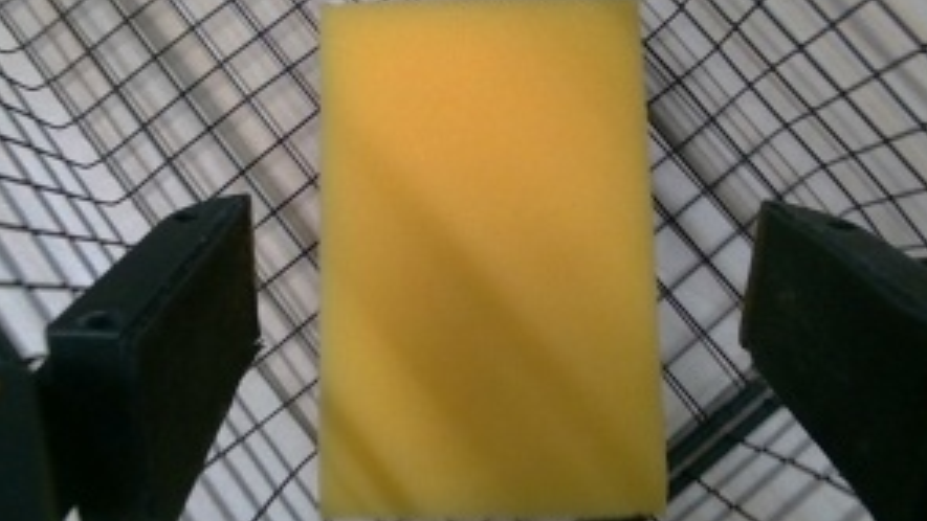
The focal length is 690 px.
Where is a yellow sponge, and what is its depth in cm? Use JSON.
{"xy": [488, 258], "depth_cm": 13.8}
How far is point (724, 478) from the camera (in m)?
0.17
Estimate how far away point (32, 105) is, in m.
0.18
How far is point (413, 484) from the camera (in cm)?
13.2
